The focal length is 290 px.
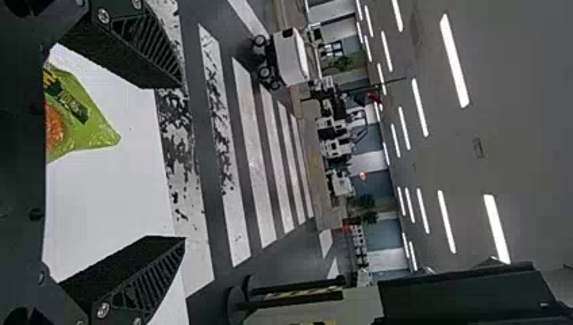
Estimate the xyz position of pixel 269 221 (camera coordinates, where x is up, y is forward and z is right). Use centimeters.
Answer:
(-74.0, 361.9, -26.5)

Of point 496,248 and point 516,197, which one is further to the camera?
point 496,248

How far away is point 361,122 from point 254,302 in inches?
506.88

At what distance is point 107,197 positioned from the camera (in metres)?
0.528

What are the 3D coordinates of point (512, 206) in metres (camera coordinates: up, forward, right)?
(-0.485, 3.117, 2.376)

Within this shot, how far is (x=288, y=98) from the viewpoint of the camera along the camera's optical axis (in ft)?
20.756

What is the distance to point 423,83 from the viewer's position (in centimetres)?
561.4

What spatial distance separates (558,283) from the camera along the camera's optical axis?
2.145 metres

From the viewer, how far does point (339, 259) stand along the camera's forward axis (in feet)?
29.893

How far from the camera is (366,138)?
1481.7 centimetres

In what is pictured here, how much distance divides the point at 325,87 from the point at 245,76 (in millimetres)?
5695

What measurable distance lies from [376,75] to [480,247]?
895.1cm

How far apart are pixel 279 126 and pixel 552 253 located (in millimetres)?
3791

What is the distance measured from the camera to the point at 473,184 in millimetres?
4092

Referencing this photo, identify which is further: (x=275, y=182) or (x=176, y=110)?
(x=275, y=182)

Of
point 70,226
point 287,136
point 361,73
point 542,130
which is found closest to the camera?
point 70,226

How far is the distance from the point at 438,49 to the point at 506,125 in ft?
6.478

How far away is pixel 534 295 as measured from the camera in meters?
1.275

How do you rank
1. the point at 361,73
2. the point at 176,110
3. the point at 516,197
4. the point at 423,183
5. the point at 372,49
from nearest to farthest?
the point at 176,110 < the point at 516,197 < the point at 423,183 < the point at 372,49 < the point at 361,73

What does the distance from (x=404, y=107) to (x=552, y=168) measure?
18.473 ft

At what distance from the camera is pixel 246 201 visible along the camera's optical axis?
10.036ft

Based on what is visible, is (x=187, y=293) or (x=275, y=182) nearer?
(x=187, y=293)

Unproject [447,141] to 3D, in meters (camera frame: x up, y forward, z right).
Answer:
(0.327, 4.847, 2.602)
